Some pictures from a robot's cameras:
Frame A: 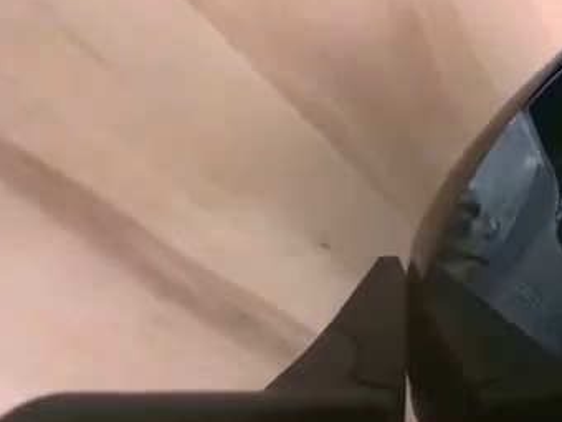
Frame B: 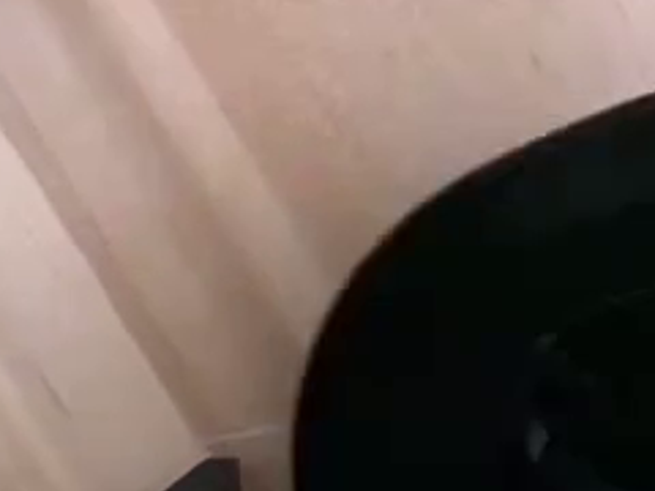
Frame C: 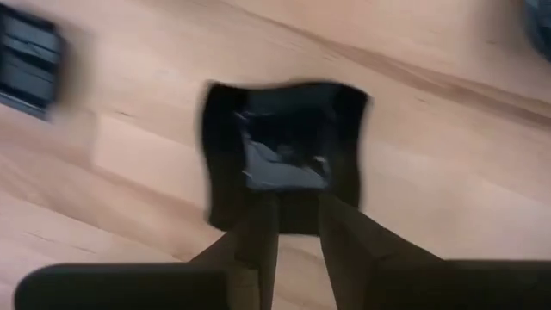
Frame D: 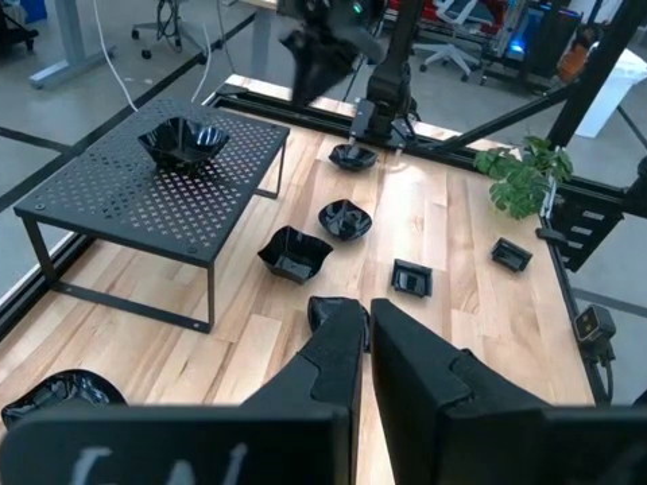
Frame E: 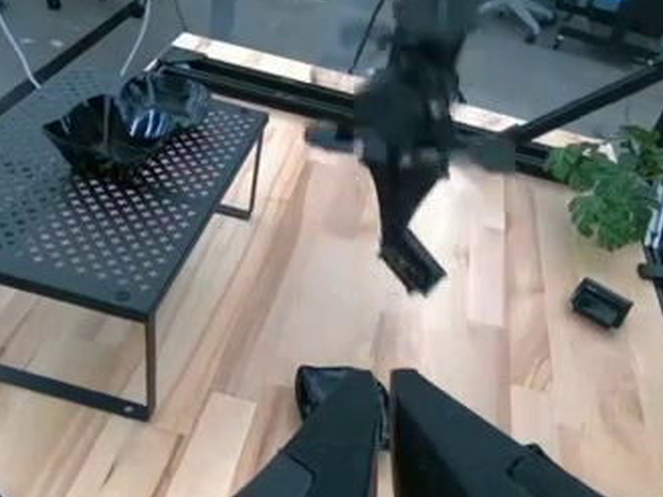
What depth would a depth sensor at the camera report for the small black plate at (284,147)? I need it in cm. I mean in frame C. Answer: I'd estimate 17.7 cm.
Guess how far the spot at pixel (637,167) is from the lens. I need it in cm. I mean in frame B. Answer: I'd estimate 9.9 cm.
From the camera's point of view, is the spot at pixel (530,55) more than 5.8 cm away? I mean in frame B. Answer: yes
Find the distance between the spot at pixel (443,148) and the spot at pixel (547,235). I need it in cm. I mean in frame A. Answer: About 4.1 cm.
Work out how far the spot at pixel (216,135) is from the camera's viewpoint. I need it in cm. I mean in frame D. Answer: About 57.8 cm from the camera.
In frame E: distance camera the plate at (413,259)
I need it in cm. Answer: Its depth is about 57.4 cm.
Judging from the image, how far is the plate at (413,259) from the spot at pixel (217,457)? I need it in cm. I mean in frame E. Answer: Somewhere around 23.5 cm.
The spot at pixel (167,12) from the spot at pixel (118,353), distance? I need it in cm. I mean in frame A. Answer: Around 8.2 cm, point to point.
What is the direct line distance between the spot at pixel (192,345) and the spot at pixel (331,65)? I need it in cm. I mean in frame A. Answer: Estimated: 7.9 cm.
